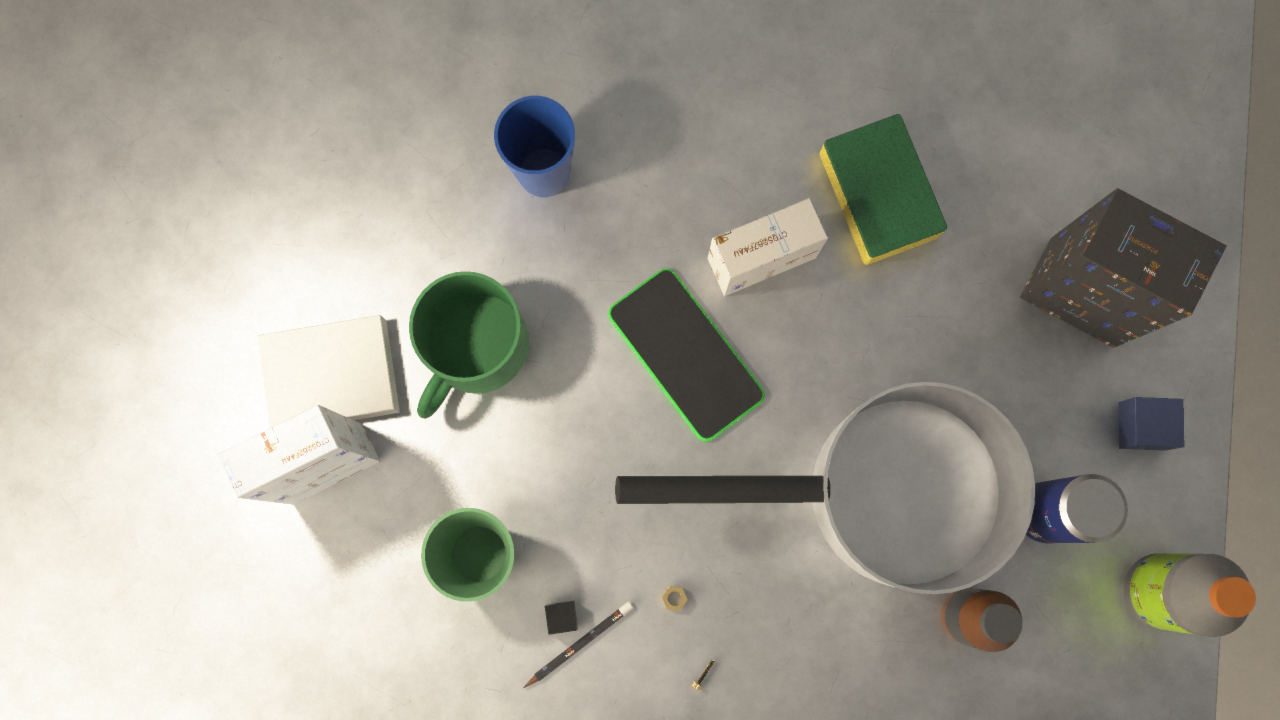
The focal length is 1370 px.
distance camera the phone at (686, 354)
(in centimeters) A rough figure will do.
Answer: 120cm
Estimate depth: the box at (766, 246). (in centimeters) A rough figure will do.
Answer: 114cm
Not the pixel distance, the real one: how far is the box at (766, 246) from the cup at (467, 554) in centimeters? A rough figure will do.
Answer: 37cm
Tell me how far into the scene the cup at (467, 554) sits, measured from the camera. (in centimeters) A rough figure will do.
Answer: 118cm
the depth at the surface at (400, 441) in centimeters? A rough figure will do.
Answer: 120cm
